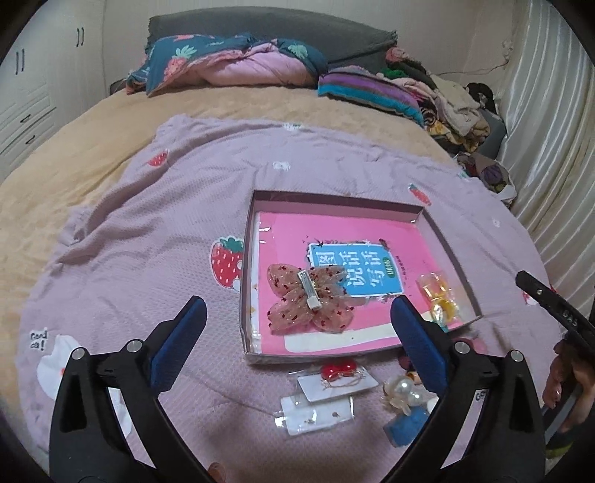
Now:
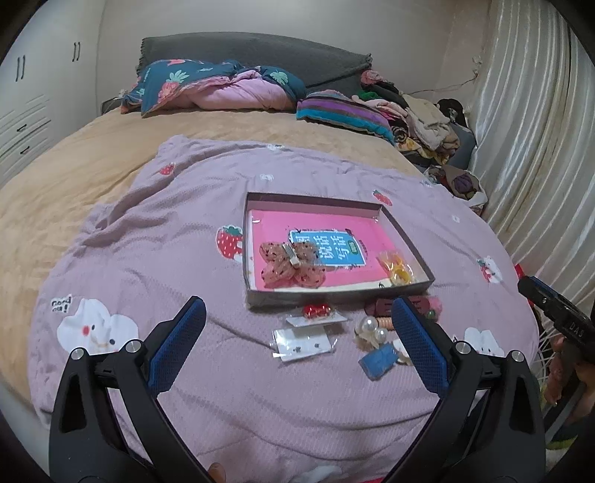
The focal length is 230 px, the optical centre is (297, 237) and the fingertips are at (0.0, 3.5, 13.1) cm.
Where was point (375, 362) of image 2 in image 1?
[404, 432]
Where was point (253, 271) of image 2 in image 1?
[257, 307]
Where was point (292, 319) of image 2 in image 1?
[306, 383]
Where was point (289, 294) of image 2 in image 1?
[304, 353]
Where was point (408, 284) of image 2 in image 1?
[452, 322]
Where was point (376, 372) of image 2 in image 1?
[403, 442]
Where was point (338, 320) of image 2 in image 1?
[367, 387]
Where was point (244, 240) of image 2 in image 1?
[246, 260]
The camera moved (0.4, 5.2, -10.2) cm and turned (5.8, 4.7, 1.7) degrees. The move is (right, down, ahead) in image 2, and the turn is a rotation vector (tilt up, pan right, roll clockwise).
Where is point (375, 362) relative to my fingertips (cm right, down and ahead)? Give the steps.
In image 1: (404, 432)
Lens distortion: too large to triangulate
Depth by eye ≈ 23.4 cm
Right of the camera ≈ 9.4 cm
Down from the camera ≈ 15.1 cm
Offset = (right, down, depth) - fingertips = (9.4, 15.1, 23.4) - (0.0, 3.5, 13.1) = (9.4, 11.6, 10.3) cm
If I closed now, would that point be between the fingertips? no
